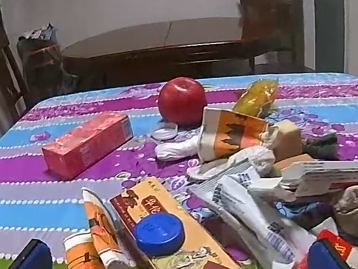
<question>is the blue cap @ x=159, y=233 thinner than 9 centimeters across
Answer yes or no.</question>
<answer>Yes</answer>
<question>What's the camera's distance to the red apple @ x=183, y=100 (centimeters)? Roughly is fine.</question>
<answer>49 centimeters</answer>
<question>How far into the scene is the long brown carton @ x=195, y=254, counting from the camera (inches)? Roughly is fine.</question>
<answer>9 inches</answer>
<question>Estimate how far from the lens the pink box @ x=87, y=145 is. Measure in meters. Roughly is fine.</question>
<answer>0.42 meters</answer>
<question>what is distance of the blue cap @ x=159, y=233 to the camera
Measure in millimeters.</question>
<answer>246 millimeters</answer>
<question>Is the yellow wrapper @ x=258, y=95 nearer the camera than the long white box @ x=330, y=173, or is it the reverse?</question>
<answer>The long white box</answer>
